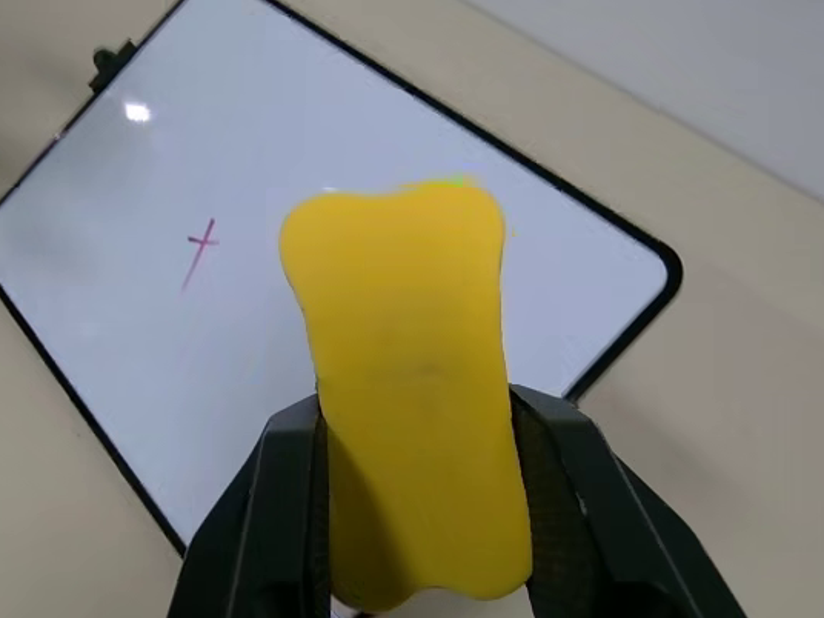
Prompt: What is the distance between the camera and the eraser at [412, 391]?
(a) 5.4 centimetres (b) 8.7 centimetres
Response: (b)

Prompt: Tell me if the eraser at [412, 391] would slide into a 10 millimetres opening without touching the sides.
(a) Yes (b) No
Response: (b)

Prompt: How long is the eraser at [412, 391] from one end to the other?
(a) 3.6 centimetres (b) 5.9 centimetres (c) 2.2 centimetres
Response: (b)

